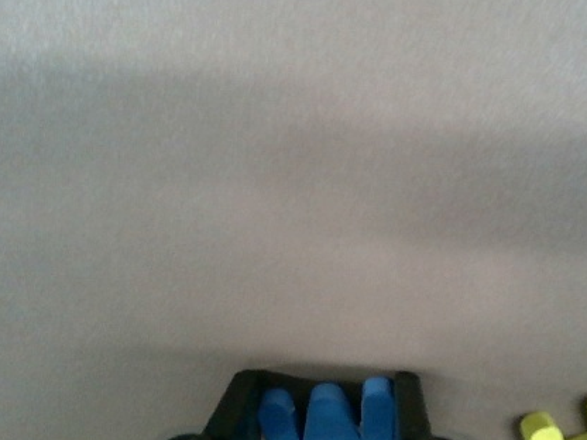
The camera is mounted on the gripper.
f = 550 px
How far from the camera would you say the surface at column 390, row 224 is? -> about 141 mm
How far from the camera would you say the surface at column 102, row 100 is? -> about 143 mm
How far from the camera would you say the surface at column 385, row 155 is? -> about 137 mm
How far from the camera would you say the surface at column 582, row 48 is? -> about 125 mm
How far from the camera would you say the surface at column 191, row 19 is? -> about 136 mm
How far from the camera would you say the surface at column 491, row 278 is? -> about 141 mm
Estimate how far from the lens the surface at column 75, row 45 is. -> about 141 mm
